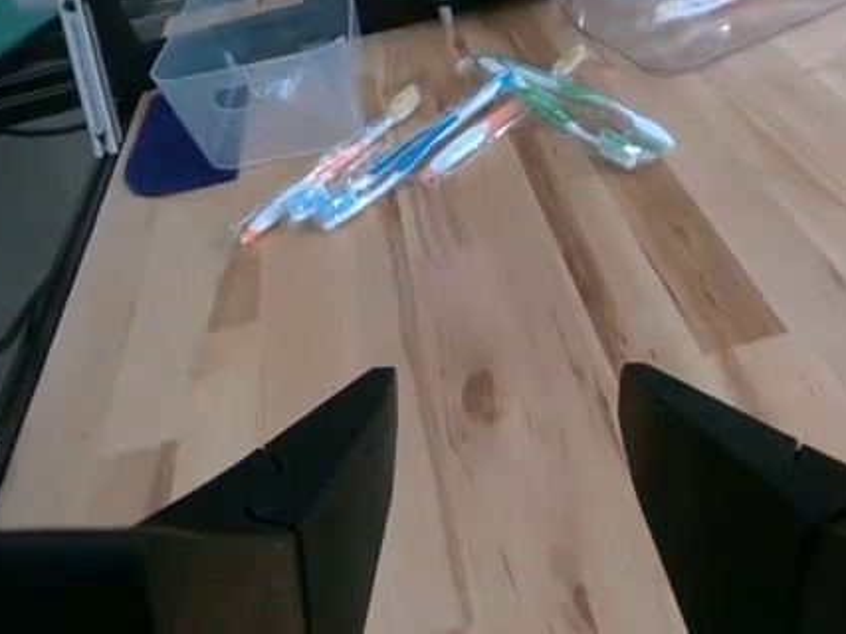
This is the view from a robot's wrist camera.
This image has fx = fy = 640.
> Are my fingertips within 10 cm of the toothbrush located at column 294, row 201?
No.
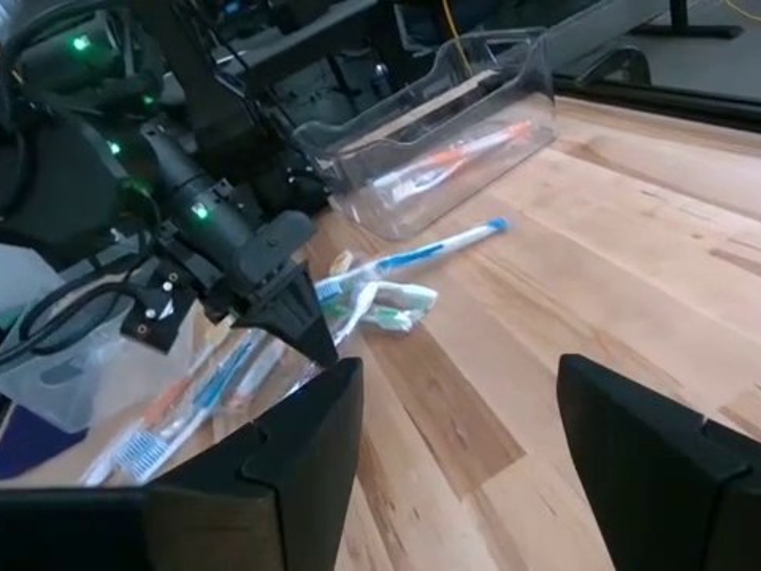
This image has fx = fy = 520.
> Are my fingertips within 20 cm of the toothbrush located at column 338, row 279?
No.
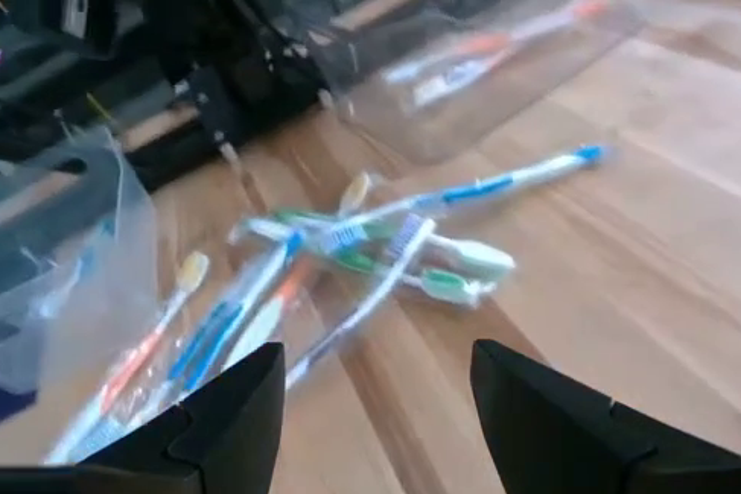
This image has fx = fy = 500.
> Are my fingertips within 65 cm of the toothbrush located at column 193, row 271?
Yes.
